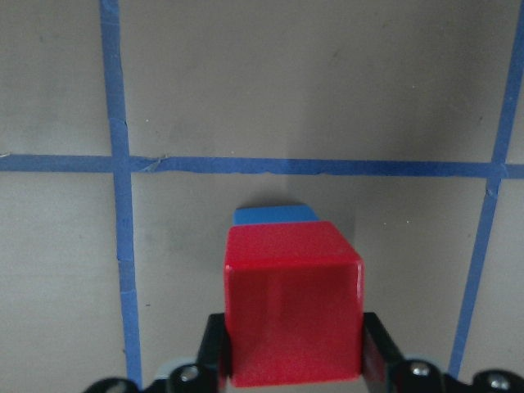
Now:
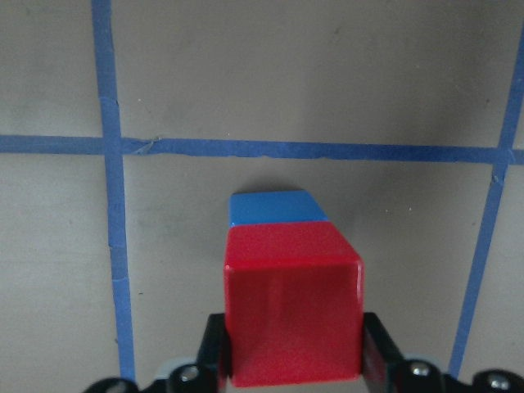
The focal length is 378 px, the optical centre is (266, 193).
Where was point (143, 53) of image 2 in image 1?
[151, 76]
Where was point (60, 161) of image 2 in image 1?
[70, 179]
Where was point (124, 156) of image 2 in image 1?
[132, 174]
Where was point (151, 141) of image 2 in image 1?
[158, 159]
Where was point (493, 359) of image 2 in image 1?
[489, 366]
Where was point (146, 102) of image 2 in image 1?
[153, 122]
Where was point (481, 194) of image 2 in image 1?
[476, 207]
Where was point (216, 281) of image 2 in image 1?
[221, 292]
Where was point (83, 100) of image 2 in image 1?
[94, 121]
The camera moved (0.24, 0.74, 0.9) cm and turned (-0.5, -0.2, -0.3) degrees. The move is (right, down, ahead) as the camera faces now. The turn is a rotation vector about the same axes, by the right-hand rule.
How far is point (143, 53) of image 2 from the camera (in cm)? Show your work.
Match in image 1: (151, 76)
Lens distortion: small
Corrected for the turn = (151, 76) rotated by (0.5, 0.2, 0.3) degrees = (153, 72)
Shift in y = 72 - 53 = 19 px
Pixels from centre = 72 - 193 = -121 px
Depth = (focal length * move down - pixels from centre * move ahead) / shift = (378 * 0.74 - (-121) * 0.9) / 19 = (279.72 - (-108.9)) / 19 = 388.62 / 19 = 20.5 cm
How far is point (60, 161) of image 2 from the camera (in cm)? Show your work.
Match in image 1: (70, 179)
Lens distortion: small
Corrected for the turn = (70, 179) rotated by (0.5, 0.2, 0.3) degrees = (72, 175)
Shift in y = 175 - 161 = 14 px
Pixels from centre = 175 - 193 = -18 px
Depth = (focal length * move down - pixels from centre * move ahead) / shift = (378 * 0.74 - (-18) * 0.9) / 14 = (279.72 - (-16.2)) / 14 = 295.92 / 14 = 21.1 cm
